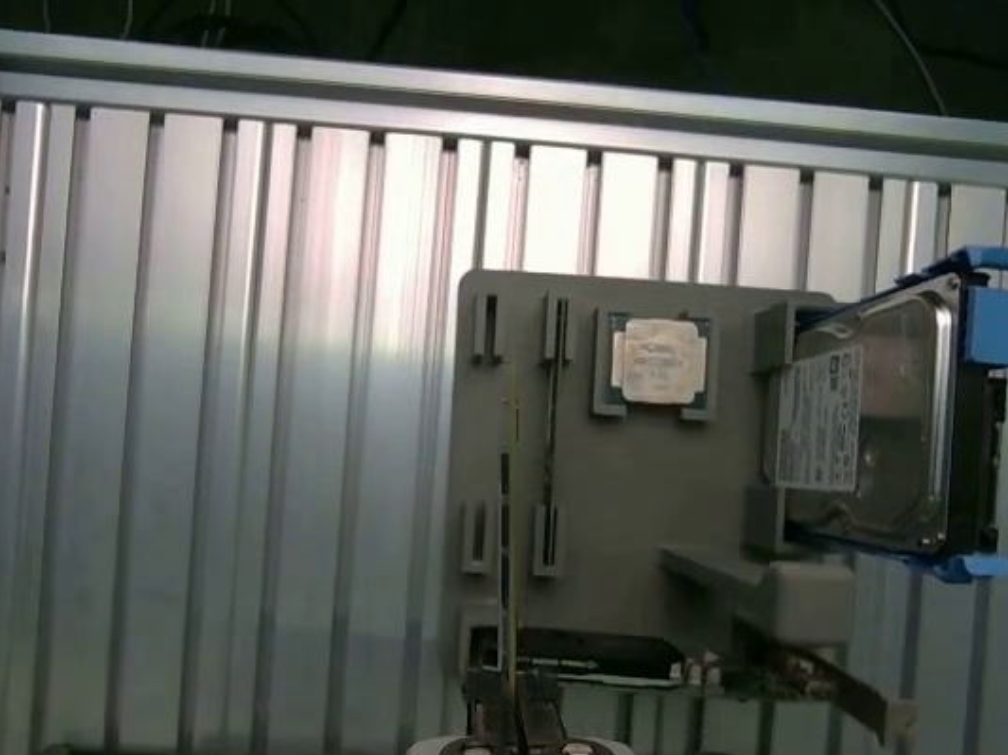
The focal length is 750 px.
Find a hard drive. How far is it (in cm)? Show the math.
Location: (880, 388)
Edge pixels: (878, 549), (893, 292)
Size in the image = √((893 − 878)² + (549 − 292)²) = 257 px
True size ≈ 10.2 cm
Depth = focal length × true size / size in the image = 750 × 10.2 / 257 = 29.8 cm
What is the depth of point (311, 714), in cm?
40.1
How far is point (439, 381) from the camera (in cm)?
40.6
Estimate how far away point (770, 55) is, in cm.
127.4
